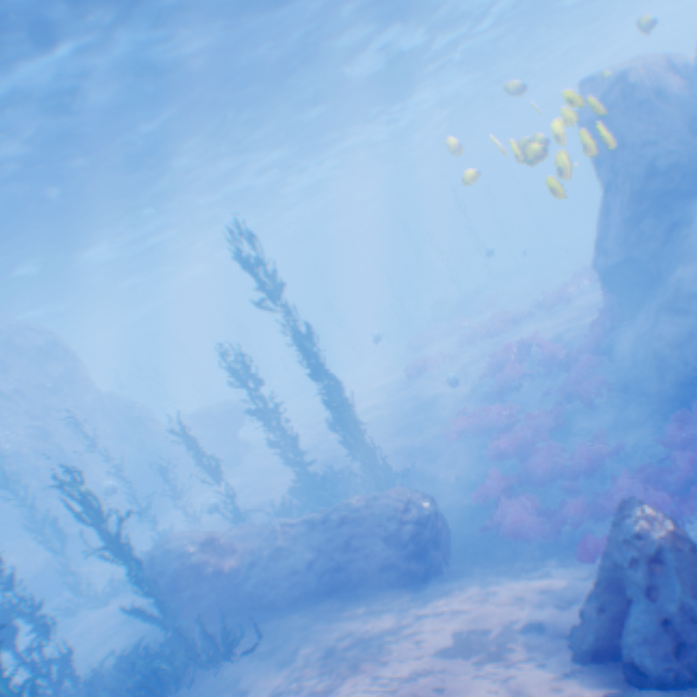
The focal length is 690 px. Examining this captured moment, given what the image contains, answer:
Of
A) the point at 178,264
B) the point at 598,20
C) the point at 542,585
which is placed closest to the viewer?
the point at 542,585

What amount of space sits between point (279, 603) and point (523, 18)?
106ft

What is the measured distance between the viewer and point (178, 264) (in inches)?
2203

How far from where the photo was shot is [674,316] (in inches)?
613

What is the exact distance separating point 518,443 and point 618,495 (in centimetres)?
409

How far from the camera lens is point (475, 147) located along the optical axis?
7992 cm

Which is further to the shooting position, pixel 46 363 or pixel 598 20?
pixel 598 20

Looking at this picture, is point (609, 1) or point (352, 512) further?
point (609, 1)

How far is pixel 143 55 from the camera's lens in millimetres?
20465

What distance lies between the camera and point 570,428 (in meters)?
18.4

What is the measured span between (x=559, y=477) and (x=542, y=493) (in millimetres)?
671

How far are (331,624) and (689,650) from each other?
261 inches

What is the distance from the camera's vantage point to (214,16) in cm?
2019

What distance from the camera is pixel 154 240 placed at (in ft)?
143

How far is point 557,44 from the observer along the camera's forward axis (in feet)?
151

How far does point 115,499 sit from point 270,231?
37564 mm

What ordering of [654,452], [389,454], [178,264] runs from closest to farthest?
[654,452], [389,454], [178,264]

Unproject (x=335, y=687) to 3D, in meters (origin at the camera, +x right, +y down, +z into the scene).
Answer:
(-0.14, 4.49, 8.86)

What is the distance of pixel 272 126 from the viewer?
3275 cm

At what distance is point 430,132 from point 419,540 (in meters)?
46.2

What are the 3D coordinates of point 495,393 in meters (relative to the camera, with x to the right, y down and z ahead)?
(4.98, 1.57, 22.48)

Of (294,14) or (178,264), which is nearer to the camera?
(294,14)

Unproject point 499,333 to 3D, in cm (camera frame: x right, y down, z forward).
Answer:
(665, -57, 2930)
